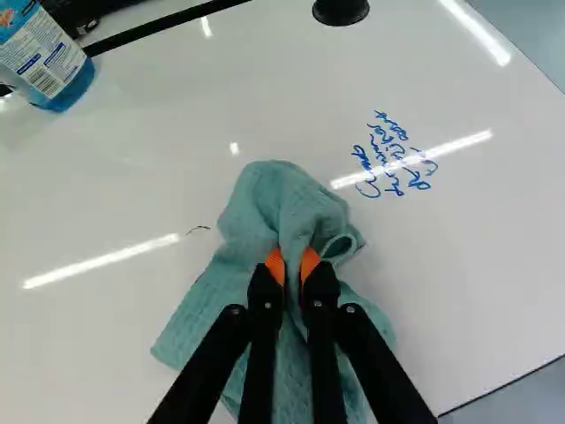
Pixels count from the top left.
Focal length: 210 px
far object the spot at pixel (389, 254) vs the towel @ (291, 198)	spot at pixel (389, 254)
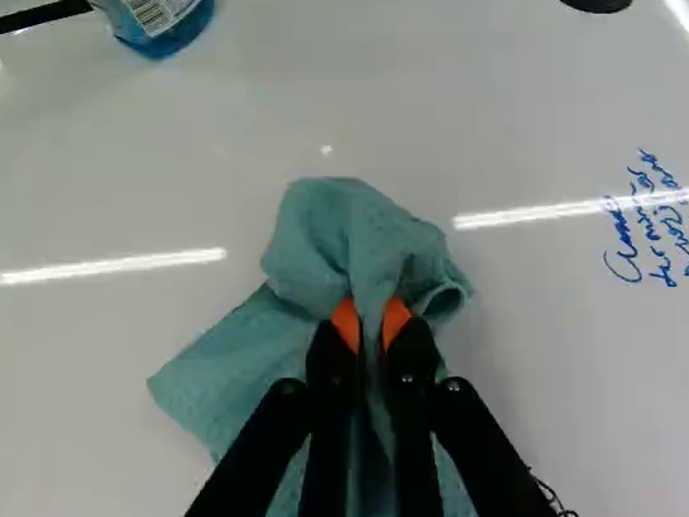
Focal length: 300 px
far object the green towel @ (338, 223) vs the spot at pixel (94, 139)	spot at pixel (94, 139)
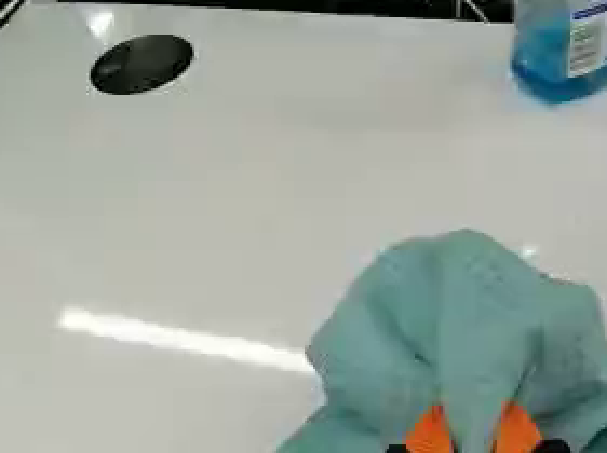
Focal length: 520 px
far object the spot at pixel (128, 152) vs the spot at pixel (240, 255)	spot at pixel (128, 152)
